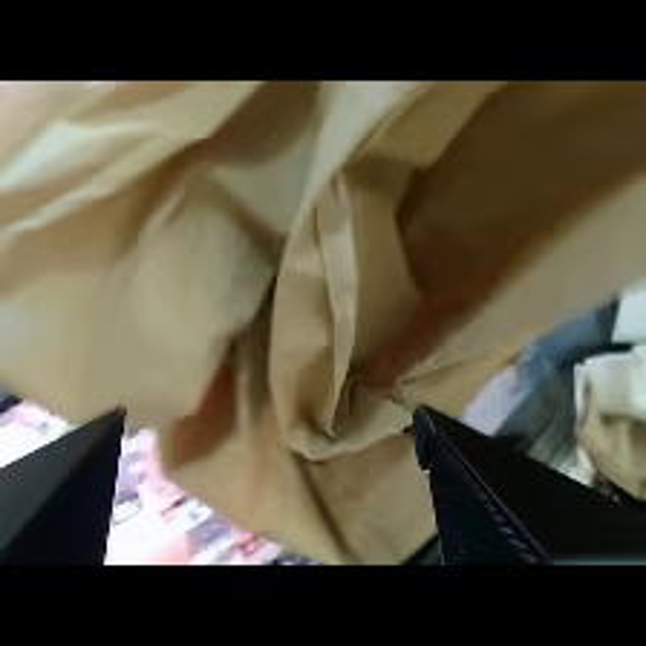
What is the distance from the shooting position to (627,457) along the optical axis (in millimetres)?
755

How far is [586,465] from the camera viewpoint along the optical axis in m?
0.77

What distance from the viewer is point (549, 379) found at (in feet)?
2.51

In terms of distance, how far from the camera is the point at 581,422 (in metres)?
0.78

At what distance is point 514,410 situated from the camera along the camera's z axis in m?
0.70

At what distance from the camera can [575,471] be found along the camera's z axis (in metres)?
0.77

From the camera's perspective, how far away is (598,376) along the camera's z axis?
30.52 inches

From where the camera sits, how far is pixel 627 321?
3.008ft
